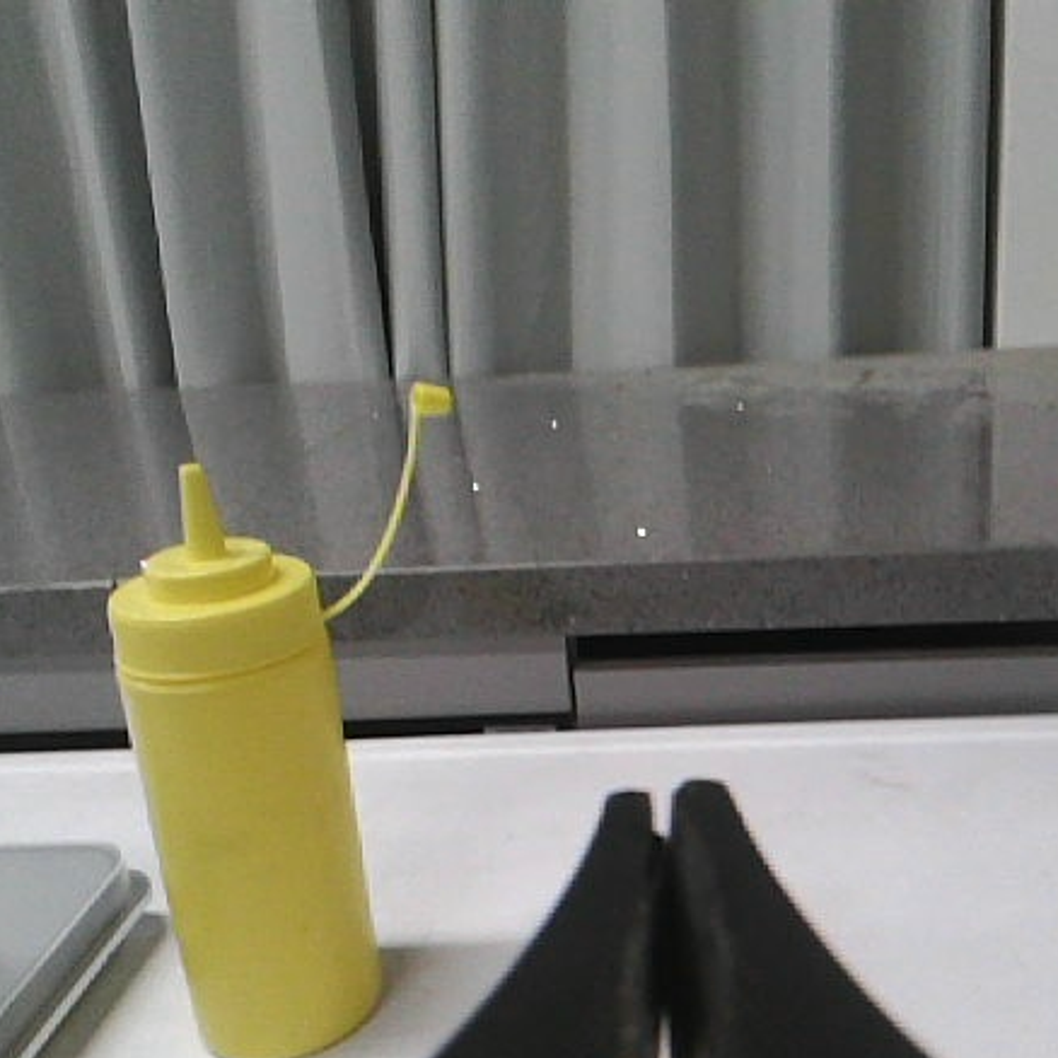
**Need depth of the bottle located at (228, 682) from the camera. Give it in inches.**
13.9 in.

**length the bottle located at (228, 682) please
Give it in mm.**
198 mm.

